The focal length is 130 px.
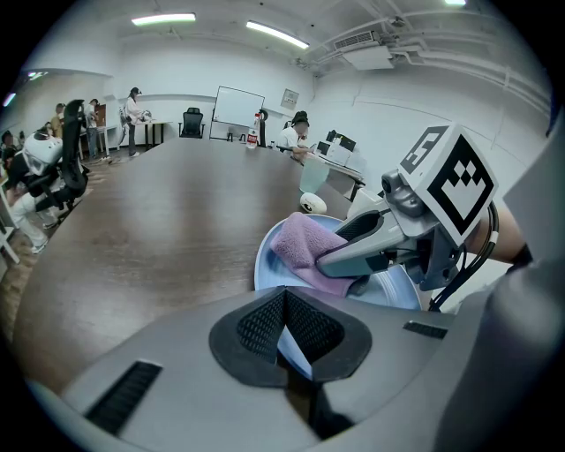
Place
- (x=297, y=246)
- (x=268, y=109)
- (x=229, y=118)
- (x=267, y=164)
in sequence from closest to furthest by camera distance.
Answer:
(x=297, y=246) → (x=267, y=164) → (x=229, y=118) → (x=268, y=109)

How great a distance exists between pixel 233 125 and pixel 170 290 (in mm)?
4148

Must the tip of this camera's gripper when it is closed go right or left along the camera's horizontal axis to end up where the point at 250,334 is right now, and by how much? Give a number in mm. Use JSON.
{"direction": "left", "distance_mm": 26}

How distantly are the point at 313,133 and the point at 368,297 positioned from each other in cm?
426.5

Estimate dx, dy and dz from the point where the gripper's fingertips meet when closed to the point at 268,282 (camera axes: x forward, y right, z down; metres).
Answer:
(0.021, -0.024, 0.007)

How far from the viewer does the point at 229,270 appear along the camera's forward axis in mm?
149

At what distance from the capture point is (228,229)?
0.662 ft

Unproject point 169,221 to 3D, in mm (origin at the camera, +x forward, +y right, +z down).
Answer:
(174, -180, -5)

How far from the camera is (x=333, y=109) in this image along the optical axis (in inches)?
106.38

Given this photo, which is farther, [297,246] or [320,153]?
[320,153]

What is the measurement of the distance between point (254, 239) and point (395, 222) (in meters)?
0.180

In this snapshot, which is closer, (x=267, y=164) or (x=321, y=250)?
(x=321, y=250)

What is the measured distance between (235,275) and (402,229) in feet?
0.573

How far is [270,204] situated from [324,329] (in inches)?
10.35

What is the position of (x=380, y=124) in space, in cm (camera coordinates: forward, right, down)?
(181.0, 176.5, -184.0)

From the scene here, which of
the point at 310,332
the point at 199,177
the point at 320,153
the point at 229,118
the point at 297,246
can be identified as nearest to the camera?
the point at 310,332

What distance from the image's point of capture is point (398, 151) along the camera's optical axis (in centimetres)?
162.6

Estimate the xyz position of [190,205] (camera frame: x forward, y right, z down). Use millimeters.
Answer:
(216, -173, -35)

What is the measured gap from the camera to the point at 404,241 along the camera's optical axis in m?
0.085

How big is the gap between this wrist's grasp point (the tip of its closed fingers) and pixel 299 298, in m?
0.026

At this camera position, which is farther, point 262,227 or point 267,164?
point 267,164

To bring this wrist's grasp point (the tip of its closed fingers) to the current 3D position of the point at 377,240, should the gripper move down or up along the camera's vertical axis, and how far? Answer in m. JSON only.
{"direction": "up", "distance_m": 0.039}

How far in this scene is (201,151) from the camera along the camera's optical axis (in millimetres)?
497

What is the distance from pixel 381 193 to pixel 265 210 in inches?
65.49

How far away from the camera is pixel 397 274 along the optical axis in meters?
0.190

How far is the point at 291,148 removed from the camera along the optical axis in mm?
1851

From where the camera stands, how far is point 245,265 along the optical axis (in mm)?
162
